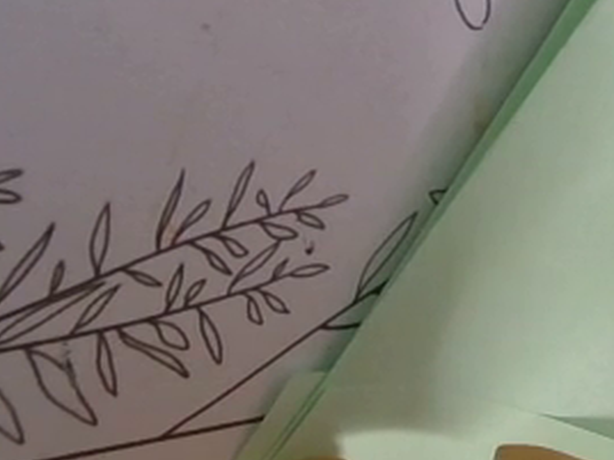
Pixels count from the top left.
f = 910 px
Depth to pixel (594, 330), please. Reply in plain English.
I'd say 10.4 centimeters.

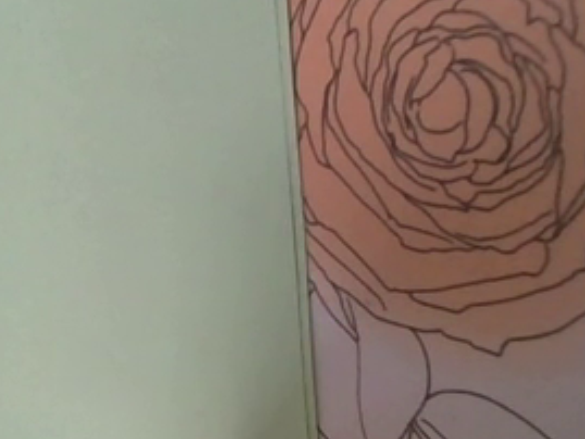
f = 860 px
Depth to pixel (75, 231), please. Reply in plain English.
I'd say 9.8 centimeters.

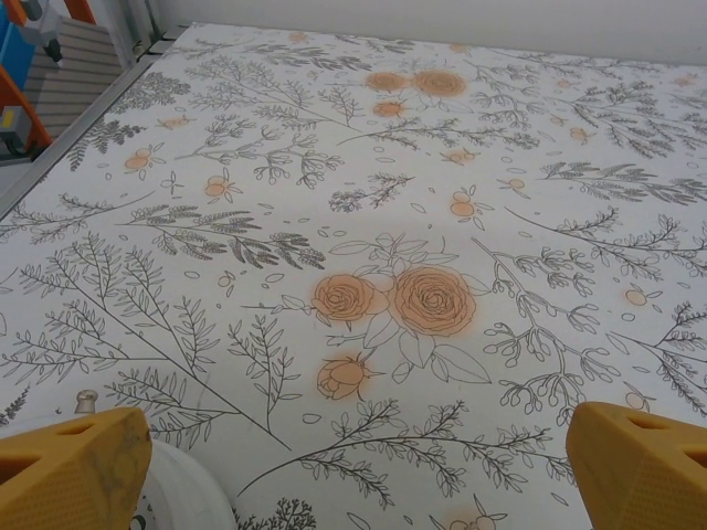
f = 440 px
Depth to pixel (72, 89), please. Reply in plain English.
I'd say 36.2 centimeters.

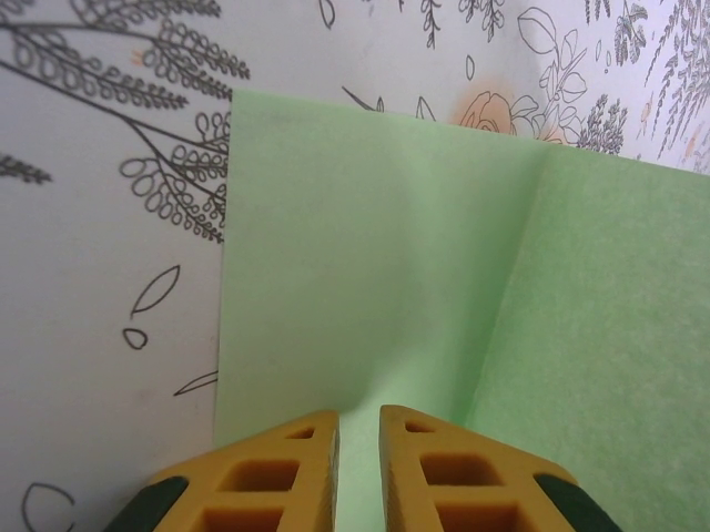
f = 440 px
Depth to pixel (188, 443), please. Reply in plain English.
I'd say 6.8 centimeters.

